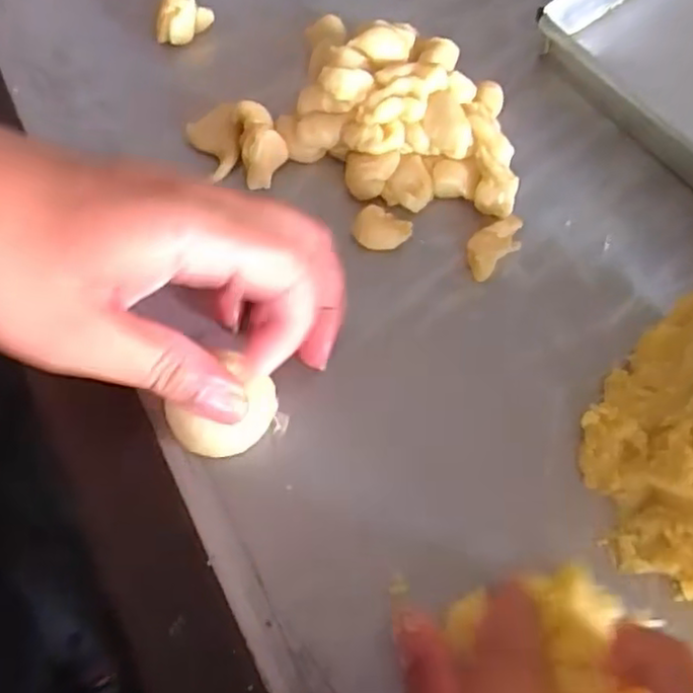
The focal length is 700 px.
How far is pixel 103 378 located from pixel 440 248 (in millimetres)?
158

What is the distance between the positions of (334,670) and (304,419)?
91 mm

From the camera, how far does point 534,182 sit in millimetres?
331

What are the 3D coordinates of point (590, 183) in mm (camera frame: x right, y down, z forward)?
(116, -78, 333)

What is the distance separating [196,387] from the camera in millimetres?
241

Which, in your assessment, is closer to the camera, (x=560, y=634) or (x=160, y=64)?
(x=560, y=634)

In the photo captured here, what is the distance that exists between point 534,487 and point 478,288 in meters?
0.089

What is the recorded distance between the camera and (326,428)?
0.276 meters

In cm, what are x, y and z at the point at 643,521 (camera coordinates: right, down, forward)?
(11.0, 6.5, 25.9)

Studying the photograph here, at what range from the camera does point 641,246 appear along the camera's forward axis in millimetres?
312

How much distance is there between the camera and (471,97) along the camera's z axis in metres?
0.319

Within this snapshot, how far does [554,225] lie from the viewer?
12.59 inches

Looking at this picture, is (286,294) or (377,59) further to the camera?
(377,59)

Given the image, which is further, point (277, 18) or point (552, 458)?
point (277, 18)

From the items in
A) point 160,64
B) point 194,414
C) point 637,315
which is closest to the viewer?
point 194,414

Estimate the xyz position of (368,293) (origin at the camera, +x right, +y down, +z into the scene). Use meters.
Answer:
(0.009, -0.023, 0.302)

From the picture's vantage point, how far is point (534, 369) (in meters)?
0.290

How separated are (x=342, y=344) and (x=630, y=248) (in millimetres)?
138

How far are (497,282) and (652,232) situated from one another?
7.7 centimetres

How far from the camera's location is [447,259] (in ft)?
1.020

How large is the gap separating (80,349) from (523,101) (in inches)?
10.05

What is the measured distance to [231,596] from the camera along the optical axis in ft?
0.800

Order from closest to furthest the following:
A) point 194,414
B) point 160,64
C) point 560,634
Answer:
point 560,634
point 194,414
point 160,64
